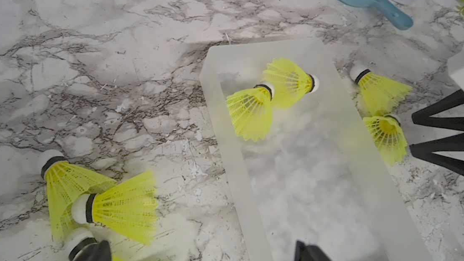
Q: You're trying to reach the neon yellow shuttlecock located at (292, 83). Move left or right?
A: Right.
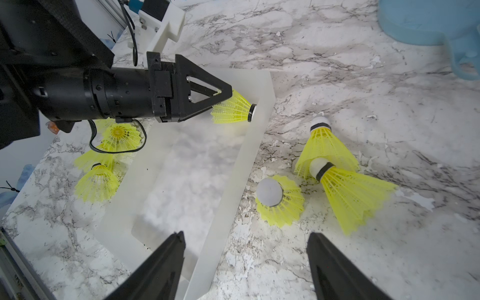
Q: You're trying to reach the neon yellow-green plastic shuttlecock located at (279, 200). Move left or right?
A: Right.
